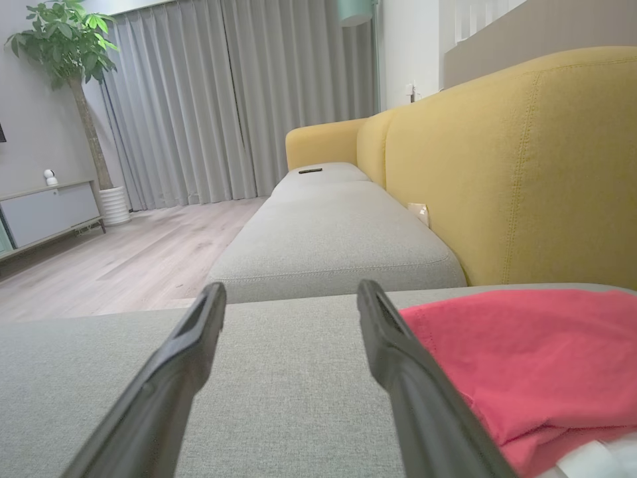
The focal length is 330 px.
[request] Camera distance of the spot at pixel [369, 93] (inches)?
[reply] The spot at pixel [369, 93] sits about 142.7 inches away.
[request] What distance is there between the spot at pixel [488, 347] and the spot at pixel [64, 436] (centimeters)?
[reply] Roughly 34.3 centimeters.
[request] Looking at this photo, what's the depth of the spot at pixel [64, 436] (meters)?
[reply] Approximately 0.239 meters.
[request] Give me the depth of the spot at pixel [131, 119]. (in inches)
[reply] The spot at pixel [131, 119] sits about 144.8 inches away.
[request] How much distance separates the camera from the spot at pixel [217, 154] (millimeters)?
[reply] Its depth is about 3775 millimeters.
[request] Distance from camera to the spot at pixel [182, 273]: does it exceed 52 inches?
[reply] yes
